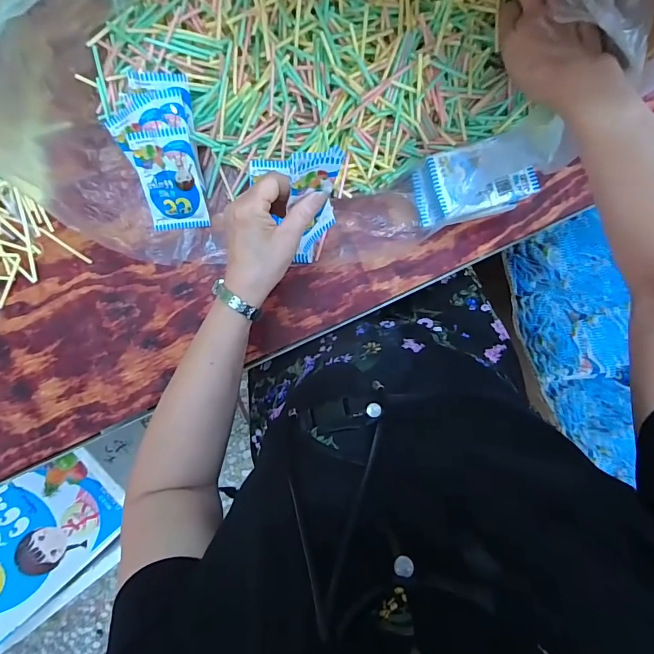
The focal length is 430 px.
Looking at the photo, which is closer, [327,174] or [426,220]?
[327,174]

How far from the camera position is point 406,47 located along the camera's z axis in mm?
424

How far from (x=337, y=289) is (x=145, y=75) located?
301 mm

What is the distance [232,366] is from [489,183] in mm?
328

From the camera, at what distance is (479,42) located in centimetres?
44.7

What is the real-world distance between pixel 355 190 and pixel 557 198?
0.805 feet

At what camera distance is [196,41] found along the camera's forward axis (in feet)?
1.439

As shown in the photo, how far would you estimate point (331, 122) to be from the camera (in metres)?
0.452

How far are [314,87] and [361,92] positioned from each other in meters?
0.050

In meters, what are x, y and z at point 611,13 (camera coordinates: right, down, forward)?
(0.211, -0.232, 0.317)

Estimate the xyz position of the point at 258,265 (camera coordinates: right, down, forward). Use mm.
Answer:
(-60, -54, 377)

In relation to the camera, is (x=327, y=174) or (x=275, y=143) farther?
(x=275, y=143)

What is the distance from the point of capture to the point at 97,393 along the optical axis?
1.709ft

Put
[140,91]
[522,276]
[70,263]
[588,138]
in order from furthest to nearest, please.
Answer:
[522,276] → [70,263] → [140,91] → [588,138]

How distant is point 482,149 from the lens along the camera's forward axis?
1.493ft

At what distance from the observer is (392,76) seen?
0.429m

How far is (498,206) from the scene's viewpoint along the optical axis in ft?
1.544

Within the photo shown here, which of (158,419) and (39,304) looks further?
(39,304)

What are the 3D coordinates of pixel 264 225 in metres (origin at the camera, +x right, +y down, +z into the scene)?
(-0.055, -0.088, 0.372)

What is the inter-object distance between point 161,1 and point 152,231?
9.13 inches

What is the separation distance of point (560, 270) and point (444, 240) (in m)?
0.274

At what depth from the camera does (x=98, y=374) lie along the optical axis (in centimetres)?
51.8

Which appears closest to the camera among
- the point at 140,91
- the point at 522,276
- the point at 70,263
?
the point at 140,91
